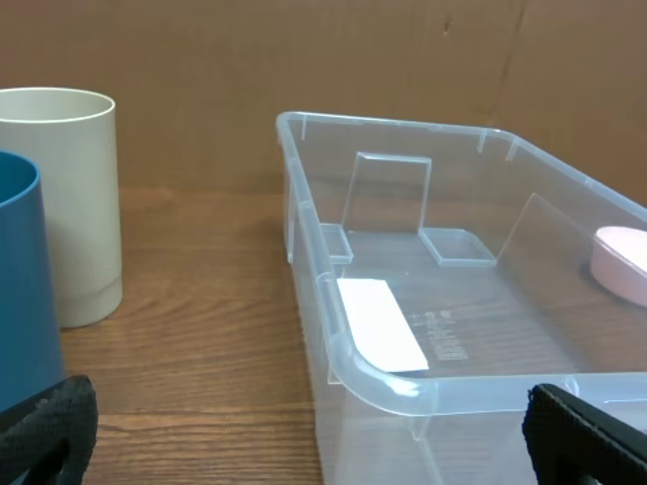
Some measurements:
Q1. So how far is the surface at (217, 165) from the surface at (433, 303) (m)? Just the number.
A1. 0.345

Q2. Quick sanity check: the surface at (639, 125) more than 0.3 m out from the camera?
A2. Yes

Q3. how far apart the surface at (386, 349) and the surface at (639, 125)
(Unit: m) Just the number.
A3. 0.596

Q4. what is distance between the surface at (329, 90) and the surface at (401, 348)
(Unit: m) Just the number.
A4. 0.355

Q5. How much distance separates the camera from the surface at (45, 201) (m)? Just the number.
A5. 0.280

Q6. Find the distance between the surface at (329, 90) and the camera. (Unit: m) Just the number.
A6. 0.565

